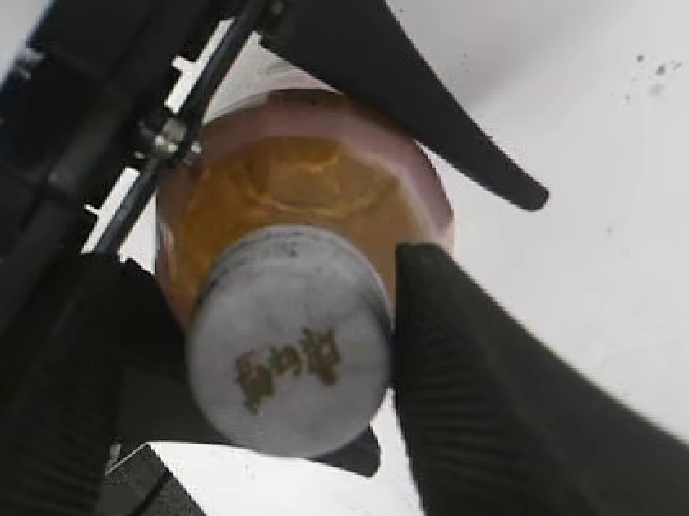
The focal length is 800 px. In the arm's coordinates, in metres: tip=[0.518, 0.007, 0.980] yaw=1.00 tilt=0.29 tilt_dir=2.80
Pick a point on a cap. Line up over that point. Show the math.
Cap: pixel (286, 344)
Spot straight below the gripper: (259, 309)
Error right in the picture ≈ 0.004 m
Error up in the picture ≈ -0.001 m
Picture right, in the arm's axes = (cos(yaw), sin(yaw)) = (cos(1.00), sin(1.00)) = (0.540, 0.841)
Picture up, in the arm's axes = (-sin(yaw), cos(yaw)) = (-0.841, 0.540)
Move = error right × picture right + error up × picture up = 0.004 × (0.540, 0.841) + (-0.001) × (-0.841, 0.540) = (0.003, 0.003) m
New position = tip + move = (0.518, 0.007) + (0.003, 0.003) = (0.521, 0.010) m
Length of the move = √(0.003² + 0.003²) = 0.004 m
Lined up to begin with (within 0.02 m)? 0.004 < 0.02, so yes
